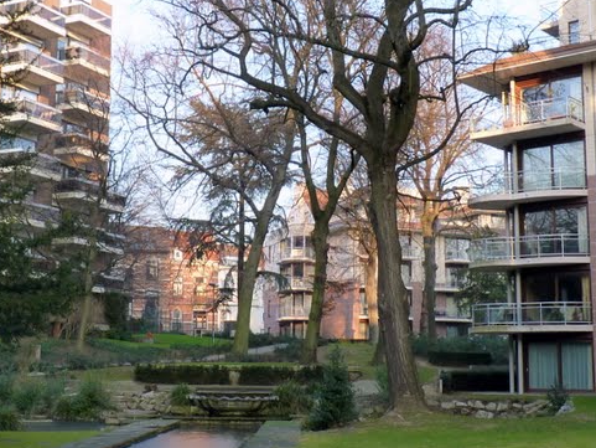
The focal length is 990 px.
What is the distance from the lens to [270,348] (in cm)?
5306

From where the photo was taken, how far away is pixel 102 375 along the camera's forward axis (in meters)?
36.0

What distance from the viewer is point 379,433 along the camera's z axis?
836 inches

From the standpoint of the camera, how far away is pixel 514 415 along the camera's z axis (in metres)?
31.6

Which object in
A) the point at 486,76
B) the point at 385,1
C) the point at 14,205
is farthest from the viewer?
the point at 486,76

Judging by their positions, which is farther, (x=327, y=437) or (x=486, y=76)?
(x=486, y=76)

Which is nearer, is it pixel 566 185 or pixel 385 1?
pixel 385 1

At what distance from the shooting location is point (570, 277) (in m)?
40.9

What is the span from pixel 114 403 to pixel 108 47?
47.5m

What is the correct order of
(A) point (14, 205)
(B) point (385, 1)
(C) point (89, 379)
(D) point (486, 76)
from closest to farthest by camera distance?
(A) point (14, 205) → (B) point (385, 1) → (C) point (89, 379) → (D) point (486, 76)

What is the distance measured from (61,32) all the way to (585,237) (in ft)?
135

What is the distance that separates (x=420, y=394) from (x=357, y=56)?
839 centimetres

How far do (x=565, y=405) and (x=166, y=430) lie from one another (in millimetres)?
11585

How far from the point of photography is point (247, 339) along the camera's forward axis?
40.8 metres

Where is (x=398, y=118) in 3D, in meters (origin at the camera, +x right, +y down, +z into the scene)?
(2.42, -2.55, 24.21)

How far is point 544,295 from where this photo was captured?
136 feet

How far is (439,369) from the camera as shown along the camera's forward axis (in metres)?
43.7

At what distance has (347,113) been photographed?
1527 inches

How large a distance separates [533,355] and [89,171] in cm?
2238

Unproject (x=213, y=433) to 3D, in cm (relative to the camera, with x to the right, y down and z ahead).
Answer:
(-211, 523, 2468)

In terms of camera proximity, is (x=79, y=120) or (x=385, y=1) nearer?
(x=385, y=1)

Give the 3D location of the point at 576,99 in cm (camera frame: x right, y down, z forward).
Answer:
(1118, -498, 4048)

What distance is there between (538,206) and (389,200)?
60.8ft
